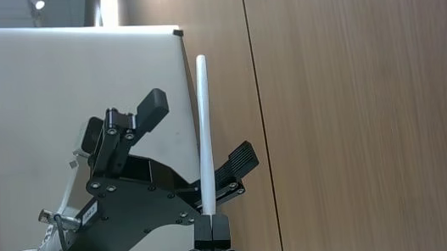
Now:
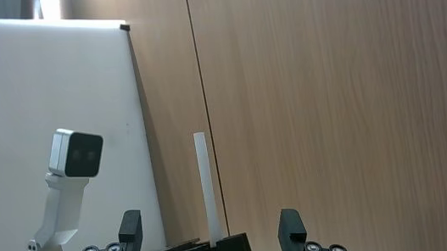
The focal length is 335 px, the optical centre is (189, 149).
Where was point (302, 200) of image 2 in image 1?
[375, 232]
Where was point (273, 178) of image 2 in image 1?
[338, 203]
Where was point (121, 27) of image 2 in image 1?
[174, 32]
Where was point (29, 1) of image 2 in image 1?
[91, 10]
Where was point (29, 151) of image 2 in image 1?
hidden
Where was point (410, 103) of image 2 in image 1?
out of view
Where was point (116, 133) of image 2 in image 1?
[166, 142]
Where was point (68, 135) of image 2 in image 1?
moved
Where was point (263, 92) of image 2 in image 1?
[329, 102]
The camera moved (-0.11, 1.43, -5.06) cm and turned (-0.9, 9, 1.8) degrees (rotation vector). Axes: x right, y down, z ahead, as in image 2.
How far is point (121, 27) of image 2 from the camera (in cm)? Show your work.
Match in image 1: (174, 32)
Lens distortion: small
Corrected for the turn = (174, 32) rotated by (0.9, -9, -1.8) degrees = (116, 25)
Parallax in x = 116 - 121 = -5 px, too small to triangulate
Estimated depth: about 96.1 cm
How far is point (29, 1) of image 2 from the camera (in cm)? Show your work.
Match in image 1: (91, 10)
Lens distortion: small
Corrected for the turn = (91, 10) rotated by (0.9, -9, -1.8) degrees = (25, -1)
Parallax in x = 25 - 29 = -4 px, too small to triangulate
Estimated depth: about 290.1 cm
